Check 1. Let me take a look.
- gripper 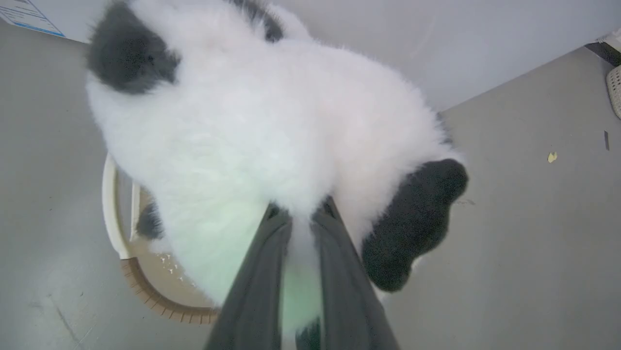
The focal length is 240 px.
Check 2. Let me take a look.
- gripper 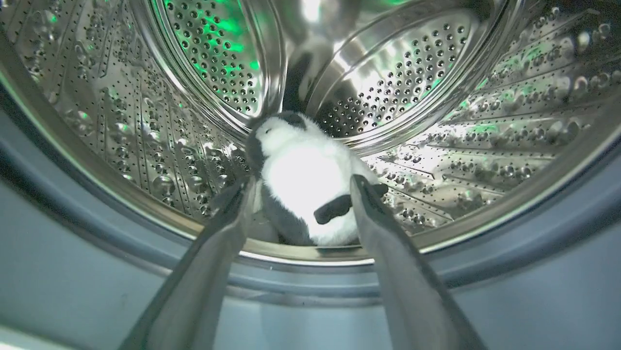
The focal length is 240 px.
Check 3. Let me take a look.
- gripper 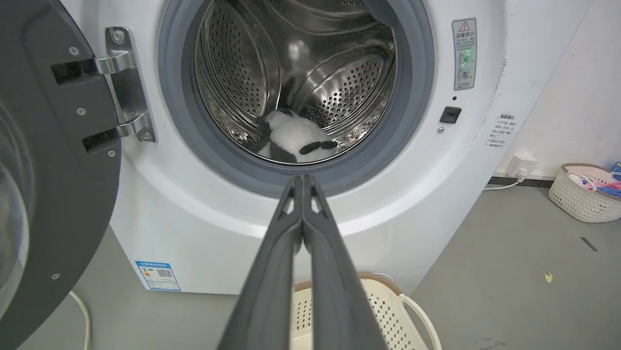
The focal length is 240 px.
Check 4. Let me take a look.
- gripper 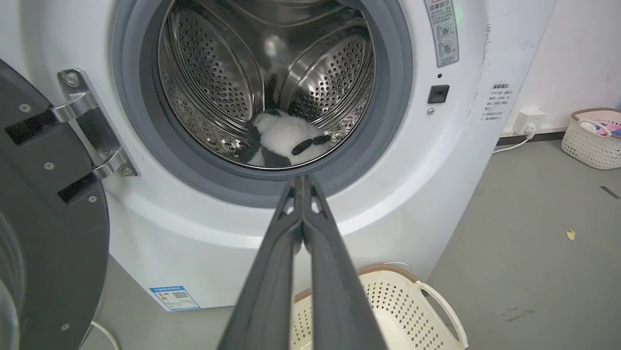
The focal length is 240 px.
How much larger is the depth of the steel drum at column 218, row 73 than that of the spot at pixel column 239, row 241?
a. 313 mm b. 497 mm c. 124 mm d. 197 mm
d
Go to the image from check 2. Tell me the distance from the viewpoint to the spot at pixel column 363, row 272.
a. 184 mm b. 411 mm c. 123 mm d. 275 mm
a
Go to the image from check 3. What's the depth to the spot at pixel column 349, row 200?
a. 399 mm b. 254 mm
a
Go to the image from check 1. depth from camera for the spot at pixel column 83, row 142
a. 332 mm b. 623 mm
a
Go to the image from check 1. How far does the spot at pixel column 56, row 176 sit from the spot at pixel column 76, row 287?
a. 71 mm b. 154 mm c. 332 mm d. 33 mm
b
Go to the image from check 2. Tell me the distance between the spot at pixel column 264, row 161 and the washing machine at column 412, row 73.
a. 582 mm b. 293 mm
b
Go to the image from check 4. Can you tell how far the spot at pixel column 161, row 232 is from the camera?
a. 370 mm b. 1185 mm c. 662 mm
a
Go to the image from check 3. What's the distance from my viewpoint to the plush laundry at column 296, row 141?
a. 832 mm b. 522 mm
b
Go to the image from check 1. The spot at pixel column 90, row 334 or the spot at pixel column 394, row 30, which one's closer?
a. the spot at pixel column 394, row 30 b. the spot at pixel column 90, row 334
a
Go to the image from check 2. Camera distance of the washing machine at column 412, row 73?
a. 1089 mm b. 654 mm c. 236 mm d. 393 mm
d
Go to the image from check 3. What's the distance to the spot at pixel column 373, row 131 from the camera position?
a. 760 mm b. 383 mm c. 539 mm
b
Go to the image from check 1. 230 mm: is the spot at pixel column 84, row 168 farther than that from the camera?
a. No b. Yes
b
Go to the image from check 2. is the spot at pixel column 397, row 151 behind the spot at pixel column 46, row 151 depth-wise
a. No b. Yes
b
